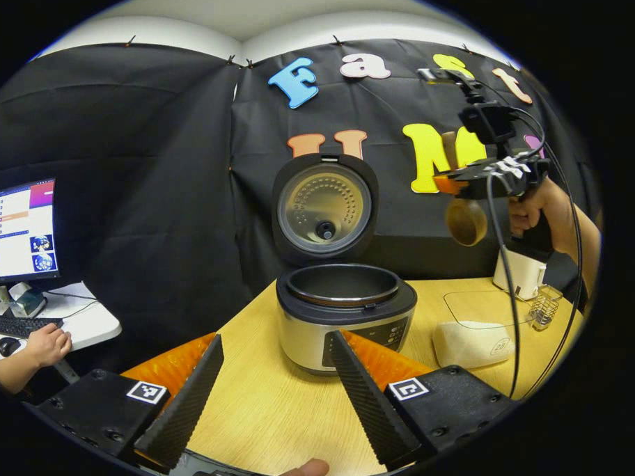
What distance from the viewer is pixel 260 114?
84.2 centimetres

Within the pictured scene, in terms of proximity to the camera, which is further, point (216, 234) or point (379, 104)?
point (216, 234)

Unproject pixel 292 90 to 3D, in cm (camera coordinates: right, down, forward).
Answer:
(-7.4, -76.4, 78.7)

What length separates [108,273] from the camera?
53.9 cm

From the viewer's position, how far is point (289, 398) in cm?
22.8

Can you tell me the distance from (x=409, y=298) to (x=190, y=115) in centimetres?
104.7

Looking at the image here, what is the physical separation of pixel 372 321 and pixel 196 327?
0.87 m

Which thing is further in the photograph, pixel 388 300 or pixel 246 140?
pixel 246 140

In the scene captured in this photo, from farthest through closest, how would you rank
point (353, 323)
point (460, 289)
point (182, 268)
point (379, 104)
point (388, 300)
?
point (182, 268) > point (379, 104) > point (460, 289) > point (388, 300) > point (353, 323)

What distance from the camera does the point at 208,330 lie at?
2.729 feet

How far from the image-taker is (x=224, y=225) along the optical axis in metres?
0.87

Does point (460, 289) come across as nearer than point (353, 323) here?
No

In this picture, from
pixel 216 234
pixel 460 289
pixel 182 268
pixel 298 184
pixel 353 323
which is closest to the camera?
pixel 353 323

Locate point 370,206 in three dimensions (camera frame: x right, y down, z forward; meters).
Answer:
(0.110, -0.073, 0.442)

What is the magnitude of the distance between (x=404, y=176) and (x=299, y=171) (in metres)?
0.46

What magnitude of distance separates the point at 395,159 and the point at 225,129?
29.57 inches

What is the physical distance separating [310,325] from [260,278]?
2.366 feet

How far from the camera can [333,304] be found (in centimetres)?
28.1

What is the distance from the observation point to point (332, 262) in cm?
45.5

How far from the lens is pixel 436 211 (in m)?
0.67

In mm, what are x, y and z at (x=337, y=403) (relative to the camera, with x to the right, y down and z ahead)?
(41, 251, 219)

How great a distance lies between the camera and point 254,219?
90.2 centimetres

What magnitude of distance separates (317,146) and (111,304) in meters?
1.09
